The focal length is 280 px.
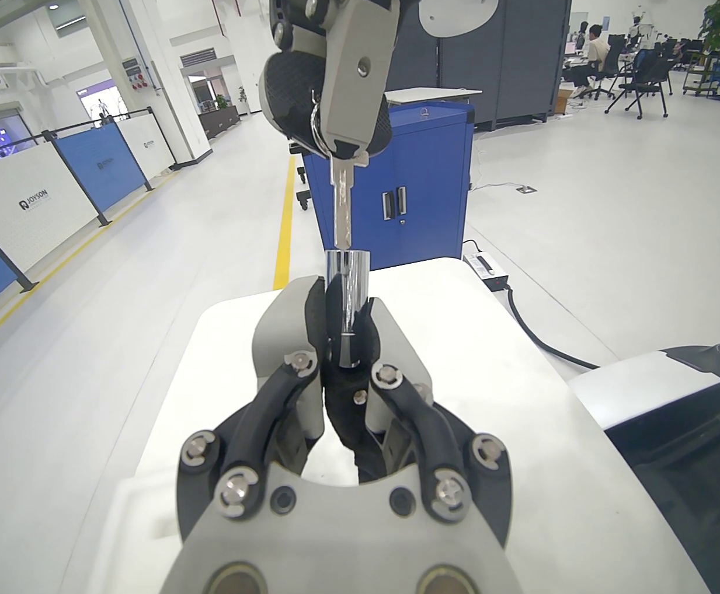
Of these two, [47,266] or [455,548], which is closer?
[455,548]

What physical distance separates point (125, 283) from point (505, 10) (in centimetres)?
504.3

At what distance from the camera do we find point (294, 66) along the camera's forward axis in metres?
0.114

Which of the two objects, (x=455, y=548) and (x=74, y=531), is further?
(x=74, y=531)

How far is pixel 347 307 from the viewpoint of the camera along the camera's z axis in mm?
120

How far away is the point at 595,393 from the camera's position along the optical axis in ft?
1.971

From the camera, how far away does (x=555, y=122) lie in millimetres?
3901

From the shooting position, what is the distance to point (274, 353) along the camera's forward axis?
0.099m

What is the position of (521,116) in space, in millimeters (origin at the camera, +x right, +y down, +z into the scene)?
(2356, -2631, 4086)

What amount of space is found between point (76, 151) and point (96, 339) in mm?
3267

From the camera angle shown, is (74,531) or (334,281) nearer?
(334,281)

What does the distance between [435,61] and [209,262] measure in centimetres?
368.2

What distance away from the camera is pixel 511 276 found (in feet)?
5.080

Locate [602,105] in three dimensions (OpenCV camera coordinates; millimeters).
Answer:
(3806, -2992, 4246)

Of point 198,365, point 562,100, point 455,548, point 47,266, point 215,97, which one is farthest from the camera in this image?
point 215,97

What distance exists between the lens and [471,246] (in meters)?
1.806

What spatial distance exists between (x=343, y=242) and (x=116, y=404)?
1.629 meters

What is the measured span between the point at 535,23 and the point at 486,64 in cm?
73.7

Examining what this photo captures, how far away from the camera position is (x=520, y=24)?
3.311m

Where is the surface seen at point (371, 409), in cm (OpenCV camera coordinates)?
(0.4, 3.8, 9.2)

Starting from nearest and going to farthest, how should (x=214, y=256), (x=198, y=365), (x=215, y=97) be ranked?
(x=198, y=365) < (x=214, y=256) < (x=215, y=97)

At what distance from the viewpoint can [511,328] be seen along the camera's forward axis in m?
0.462

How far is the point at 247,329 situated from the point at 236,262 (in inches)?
66.21
